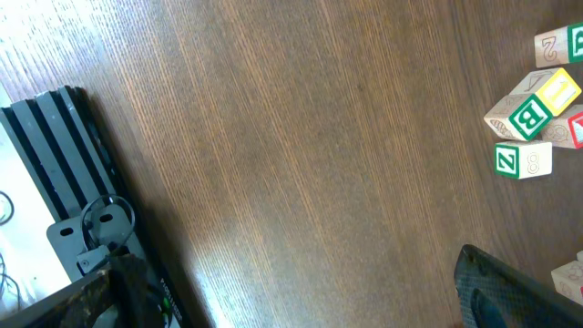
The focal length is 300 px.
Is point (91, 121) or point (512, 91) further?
point (512, 91)

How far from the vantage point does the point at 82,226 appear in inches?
9.91

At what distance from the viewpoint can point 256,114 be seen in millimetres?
266

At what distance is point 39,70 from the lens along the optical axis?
24.7 cm

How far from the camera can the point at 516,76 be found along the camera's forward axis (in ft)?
0.907

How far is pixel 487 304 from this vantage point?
73 millimetres

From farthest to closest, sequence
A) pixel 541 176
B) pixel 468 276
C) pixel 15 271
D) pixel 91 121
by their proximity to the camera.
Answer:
pixel 541 176 → pixel 15 271 → pixel 91 121 → pixel 468 276

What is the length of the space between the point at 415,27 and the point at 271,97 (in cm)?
14.4

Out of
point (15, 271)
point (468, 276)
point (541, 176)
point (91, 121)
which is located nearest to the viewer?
point (468, 276)

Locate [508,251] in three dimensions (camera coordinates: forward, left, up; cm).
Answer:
(30.8, -22.8, -9.2)

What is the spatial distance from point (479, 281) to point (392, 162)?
0.708 ft

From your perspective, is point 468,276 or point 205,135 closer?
point 468,276

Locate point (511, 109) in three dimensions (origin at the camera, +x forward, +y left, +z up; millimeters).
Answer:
(257, -193, 48)

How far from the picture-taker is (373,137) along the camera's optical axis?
27.7 cm

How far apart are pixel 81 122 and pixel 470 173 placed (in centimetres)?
35.1

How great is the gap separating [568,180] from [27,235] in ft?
1.729

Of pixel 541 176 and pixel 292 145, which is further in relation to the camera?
pixel 541 176

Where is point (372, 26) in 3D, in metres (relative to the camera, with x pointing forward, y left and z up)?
(0.260, -0.071, 0.122)

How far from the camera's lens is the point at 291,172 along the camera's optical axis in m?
0.278

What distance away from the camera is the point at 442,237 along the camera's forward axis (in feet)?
0.984

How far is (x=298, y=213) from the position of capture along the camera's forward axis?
11.24 inches

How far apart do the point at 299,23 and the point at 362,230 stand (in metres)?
0.202

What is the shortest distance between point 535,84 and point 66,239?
0.425m
